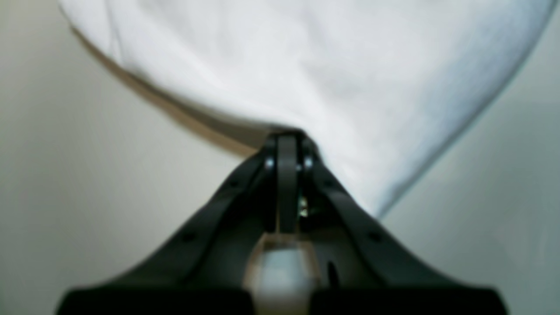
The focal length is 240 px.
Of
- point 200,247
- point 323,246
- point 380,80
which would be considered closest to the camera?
point 200,247

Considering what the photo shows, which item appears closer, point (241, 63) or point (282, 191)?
point (282, 191)

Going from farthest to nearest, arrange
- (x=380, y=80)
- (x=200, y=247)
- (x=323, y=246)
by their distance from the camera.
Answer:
(x=380, y=80) → (x=323, y=246) → (x=200, y=247)

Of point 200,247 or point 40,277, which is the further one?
point 40,277

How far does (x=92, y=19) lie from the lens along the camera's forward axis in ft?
0.496

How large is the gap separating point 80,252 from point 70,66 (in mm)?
136

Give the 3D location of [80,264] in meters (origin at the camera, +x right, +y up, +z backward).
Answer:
(-0.148, -0.076, -0.170)

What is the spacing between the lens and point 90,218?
16.8cm

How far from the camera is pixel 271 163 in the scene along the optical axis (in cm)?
9.8

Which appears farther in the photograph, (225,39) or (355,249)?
(225,39)

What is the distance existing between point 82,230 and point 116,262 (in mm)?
36

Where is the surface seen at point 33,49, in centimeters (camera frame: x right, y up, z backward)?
(-18.9, 8.4, -17.4)

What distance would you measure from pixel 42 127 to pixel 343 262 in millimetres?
233

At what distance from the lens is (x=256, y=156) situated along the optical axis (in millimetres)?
103

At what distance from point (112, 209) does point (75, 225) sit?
3.6cm

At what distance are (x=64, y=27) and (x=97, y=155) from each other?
0.100 meters

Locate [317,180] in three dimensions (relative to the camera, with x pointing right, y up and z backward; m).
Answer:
(0.012, -0.008, -0.089)

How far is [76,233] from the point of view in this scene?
0.560ft

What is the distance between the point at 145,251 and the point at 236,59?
13.9 cm

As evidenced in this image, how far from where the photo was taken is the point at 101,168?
0.550ft

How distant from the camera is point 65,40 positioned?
173 millimetres

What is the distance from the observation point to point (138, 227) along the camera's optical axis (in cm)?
16.0

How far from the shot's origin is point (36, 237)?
0.592 ft
